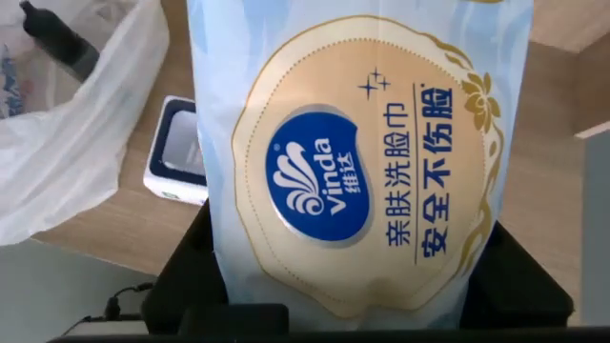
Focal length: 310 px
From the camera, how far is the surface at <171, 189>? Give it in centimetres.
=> 33.9 centimetres.
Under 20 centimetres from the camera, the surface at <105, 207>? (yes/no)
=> No.
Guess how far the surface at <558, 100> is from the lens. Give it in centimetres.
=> 45.6 centimetres.
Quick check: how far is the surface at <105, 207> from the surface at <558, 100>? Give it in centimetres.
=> 63.9 centimetres.
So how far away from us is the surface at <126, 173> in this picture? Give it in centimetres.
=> 39.5 centimetres.
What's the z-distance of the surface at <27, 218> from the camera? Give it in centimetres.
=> 31.7 centimetres.
